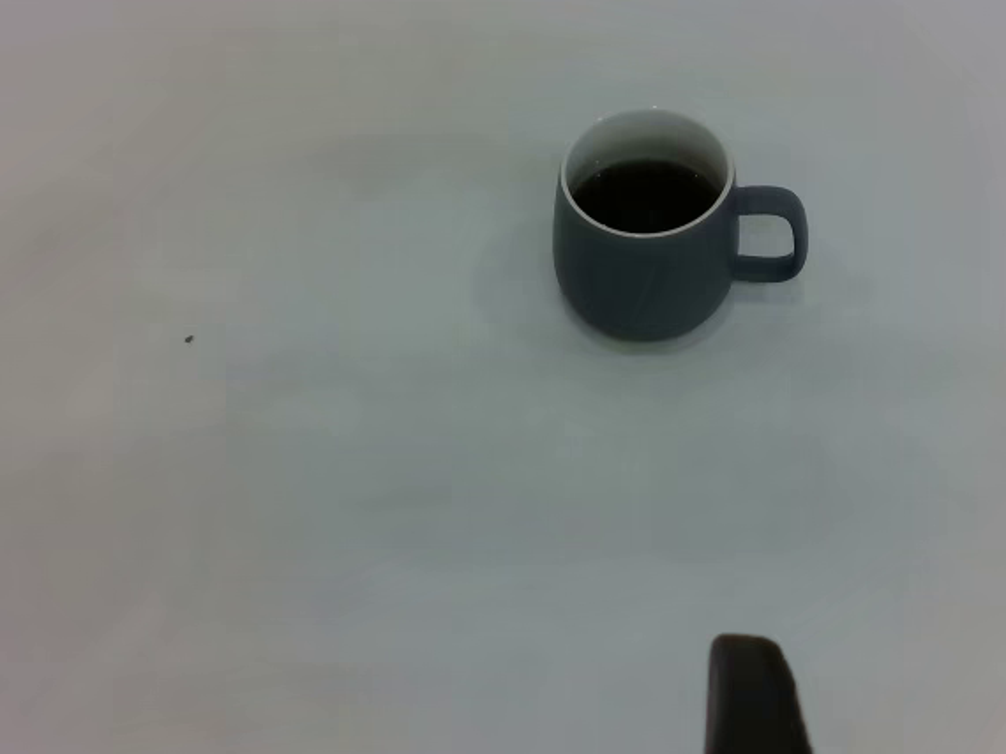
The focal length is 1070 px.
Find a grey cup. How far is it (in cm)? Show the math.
Pixel: (648, 249)
Edges: (612, 116), (714, 310)
Apparent span = sqrt((714 - 612)^2 + (310 - 116)^2) = 219 px
Actual span ≈ 11.0 cm
Distance = focal length * actual span / apparent span = 1070 * 11.0 / 219 = 53.7 cm
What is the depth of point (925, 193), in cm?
59.4
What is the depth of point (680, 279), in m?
0.511
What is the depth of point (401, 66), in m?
0.654
